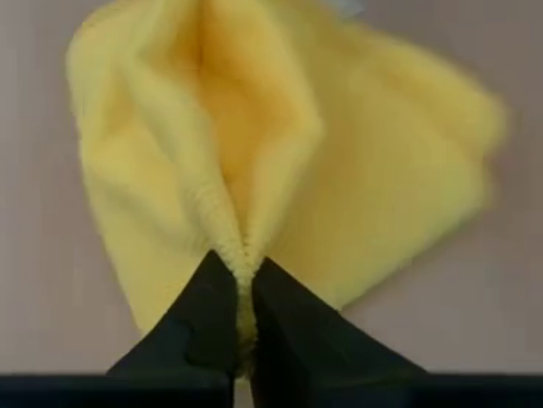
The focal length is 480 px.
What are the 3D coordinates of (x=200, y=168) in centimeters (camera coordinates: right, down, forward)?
(-1.7, -0.8, 11.1)

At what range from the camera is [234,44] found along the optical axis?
14.1cm

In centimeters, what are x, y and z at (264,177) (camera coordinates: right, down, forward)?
(-0.2, -0.6, 11.4)

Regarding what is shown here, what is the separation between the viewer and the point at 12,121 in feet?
0.674

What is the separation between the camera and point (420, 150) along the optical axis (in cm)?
16.6

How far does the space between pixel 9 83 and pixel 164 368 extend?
0.692 ft

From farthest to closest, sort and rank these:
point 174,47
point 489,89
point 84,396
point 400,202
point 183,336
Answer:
point 489,89, point 400,202, point 174,47, point 183,336, point 84,396

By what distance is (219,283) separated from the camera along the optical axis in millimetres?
86

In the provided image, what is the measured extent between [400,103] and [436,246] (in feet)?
0.165

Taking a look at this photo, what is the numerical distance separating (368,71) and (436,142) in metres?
0.035

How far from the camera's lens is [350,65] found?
180 mm

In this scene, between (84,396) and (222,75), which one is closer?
(84,396)

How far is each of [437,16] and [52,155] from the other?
172mm

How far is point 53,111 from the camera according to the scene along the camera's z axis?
20.6cm

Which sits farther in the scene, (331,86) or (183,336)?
(331,86)

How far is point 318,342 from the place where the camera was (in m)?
0.067

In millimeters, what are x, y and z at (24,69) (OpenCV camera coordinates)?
(-122, -66, 220)

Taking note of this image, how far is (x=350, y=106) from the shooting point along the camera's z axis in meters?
0.171

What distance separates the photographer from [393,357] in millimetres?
64

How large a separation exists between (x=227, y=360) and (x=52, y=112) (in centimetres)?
18.1

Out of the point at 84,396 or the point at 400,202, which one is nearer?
the point at 84,396

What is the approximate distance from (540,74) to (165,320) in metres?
0.176

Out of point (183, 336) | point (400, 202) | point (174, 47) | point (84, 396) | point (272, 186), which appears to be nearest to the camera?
point (84, 396)
